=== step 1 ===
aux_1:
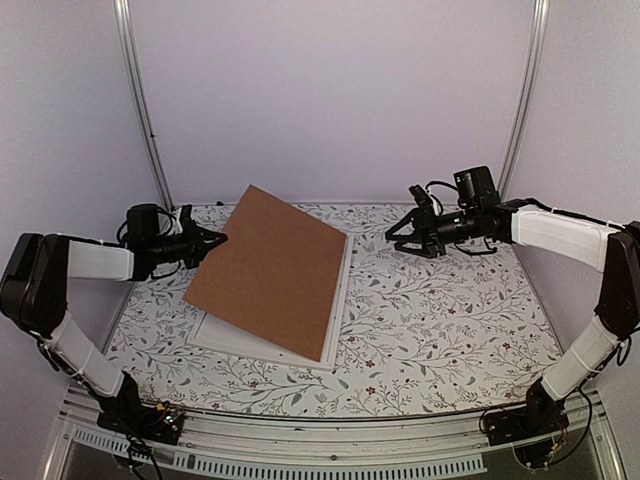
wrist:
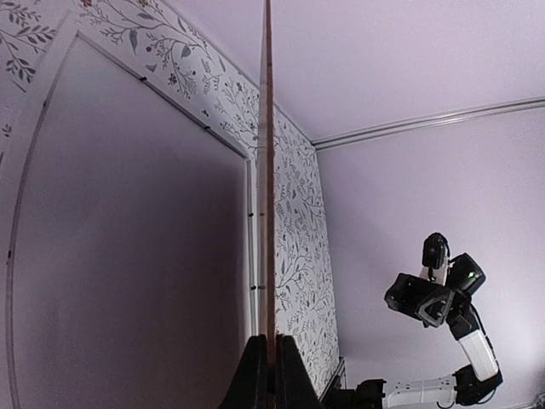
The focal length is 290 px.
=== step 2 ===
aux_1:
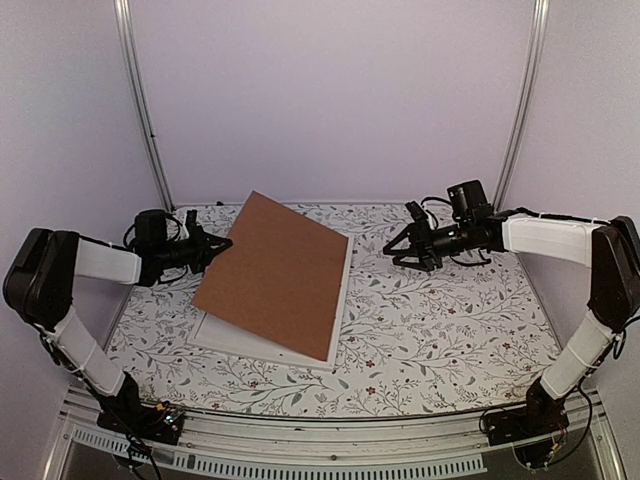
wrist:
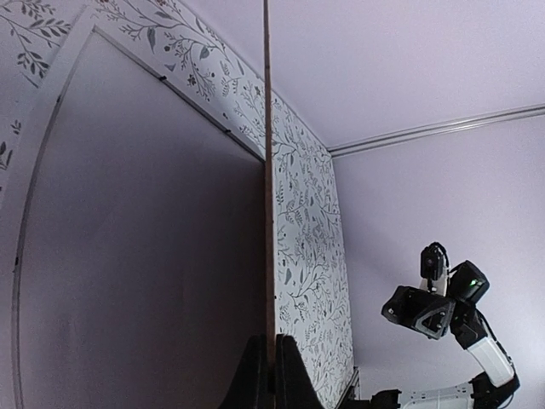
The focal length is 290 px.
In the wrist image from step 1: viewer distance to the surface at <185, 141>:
324 millimeters.
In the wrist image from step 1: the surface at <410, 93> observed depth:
685 millimeters.
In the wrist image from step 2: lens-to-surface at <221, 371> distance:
263 millimeters.
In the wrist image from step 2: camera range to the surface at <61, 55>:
160 millimeters.
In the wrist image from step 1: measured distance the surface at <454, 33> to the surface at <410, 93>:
249 millimeters.
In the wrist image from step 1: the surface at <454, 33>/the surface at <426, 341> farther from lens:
The surface at <426, 341>.
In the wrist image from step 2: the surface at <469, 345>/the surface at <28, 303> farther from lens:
The surface at <469, 345>.
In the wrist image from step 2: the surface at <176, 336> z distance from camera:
224 millimeters.
